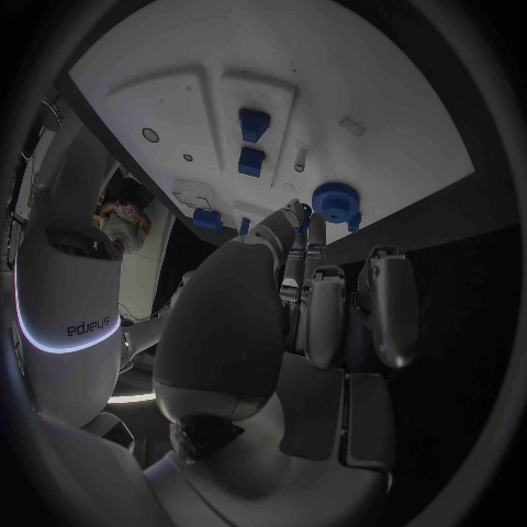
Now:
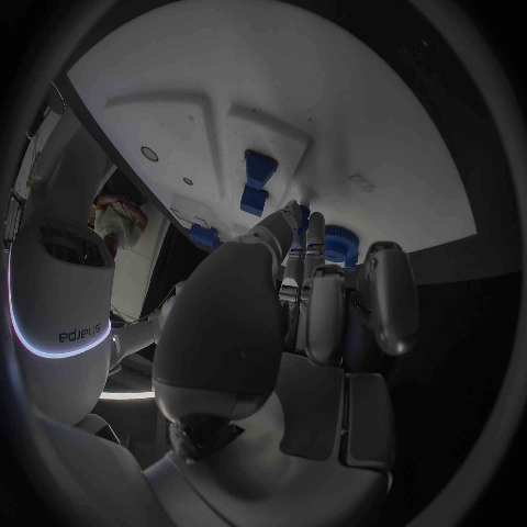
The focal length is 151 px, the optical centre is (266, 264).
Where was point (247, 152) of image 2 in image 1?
[241, 111]
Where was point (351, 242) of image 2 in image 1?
[352, 197]
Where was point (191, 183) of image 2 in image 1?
[191, 159]
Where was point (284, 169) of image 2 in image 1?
[277, 123]
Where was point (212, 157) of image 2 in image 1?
[209, 125]
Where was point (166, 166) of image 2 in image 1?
[166, 145]
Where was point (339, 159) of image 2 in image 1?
[327, 105]
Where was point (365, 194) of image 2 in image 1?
[358, 140]
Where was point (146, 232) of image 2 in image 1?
[150, 234]
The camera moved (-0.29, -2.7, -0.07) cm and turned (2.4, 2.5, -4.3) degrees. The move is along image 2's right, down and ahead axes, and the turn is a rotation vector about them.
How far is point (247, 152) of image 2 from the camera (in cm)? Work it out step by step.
Same point in image 1: (241, 111)
Lens distortion: too large to triangulate
Depth ≈ 9.4 cm
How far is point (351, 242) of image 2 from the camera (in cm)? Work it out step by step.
Same point in image 1: (352, 197)
Lens distortion: too large to triangulate
Depth ≈ 15.5 cm
